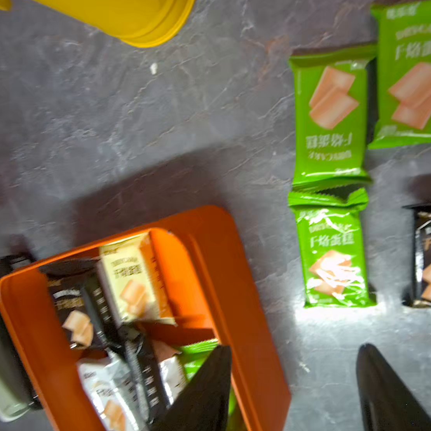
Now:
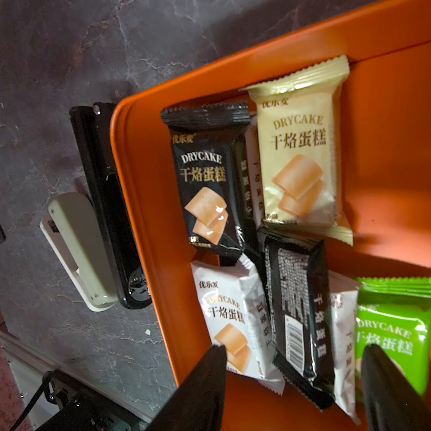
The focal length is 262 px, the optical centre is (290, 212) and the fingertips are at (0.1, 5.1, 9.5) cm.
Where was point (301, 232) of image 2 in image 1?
[142, 325]
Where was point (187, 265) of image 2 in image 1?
[73, 364]
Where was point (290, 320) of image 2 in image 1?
[140, 386]
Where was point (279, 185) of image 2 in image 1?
[124, 299]
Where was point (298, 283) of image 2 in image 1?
[136, 361]
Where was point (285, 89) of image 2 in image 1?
[115, 244]
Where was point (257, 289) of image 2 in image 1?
[122, 370]
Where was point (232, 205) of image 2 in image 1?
[93, 318]
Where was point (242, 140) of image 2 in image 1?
[94, 276]
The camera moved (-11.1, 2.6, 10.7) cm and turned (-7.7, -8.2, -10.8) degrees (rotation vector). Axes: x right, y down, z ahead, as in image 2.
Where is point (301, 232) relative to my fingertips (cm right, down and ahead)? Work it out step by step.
Same point in image 1: (142, 325)
Lens distortion: small
Without the rotation = (142, 325) rotated by (7.7, 8.2, 10.8) degrees = (179, 257)
Disparity in x = 179 − 301 = -122 px
Pixels from centre = 179 − 290 = -111 px
Depth = (focal length × move right − pixels from centre × move ahead) / disparity = (262 × (-11.1) − (-111) × 10.7) / (-122) = (-2908.2 − (-1187.7)) / (-122) = -1720.5 / (-122) = 14.1 cm
Right of the camera = (x − centre x) × depth / focal length = (301 − 290) × 14.1 / 262 = 0.6 cm
Down from the camera = (y − centre y) × depth / focal length = (232 − 212) × 14.1 / 262 = 1.1 cm
From the fingertips = (right, down, depth) − fingertips = (0.6, 1.1, 14.1) − (0.1, 5.1, 9.5) = (0.5, -4.0, 4.6) cm
Between the fingers? no
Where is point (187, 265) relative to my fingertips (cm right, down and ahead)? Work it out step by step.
Same point in image 1: (73, 364)
Lens distortion: small
Without the rotation = (73, 364) rotated by (7.7, 8.2, 10.8) degrees = (122, 275)
Disparity in x = 122 − 187 = -65 px
Pixels from centre = 122 − 290 = -168 px
Depth = (focal length × move right − pixels from centre × move ahead) / disparity = (262 × (-11.1) − (-168) × 10.7) / (-65) = (-2908.2 − (-1797.6)) / (-65) = -1110.6 / (-65) = 17.1 cm
Right of the camera ≈ -6.8 cm
Down from the camera ≈ 3.2 cm
From the fingertips = (right, down, depth) − fingertips = (-6.8, 3.2, 17.1) − (0.1, 5.1, 9.5) = (-6.9, -1.9, 7.6) cm
Between the fingers? no
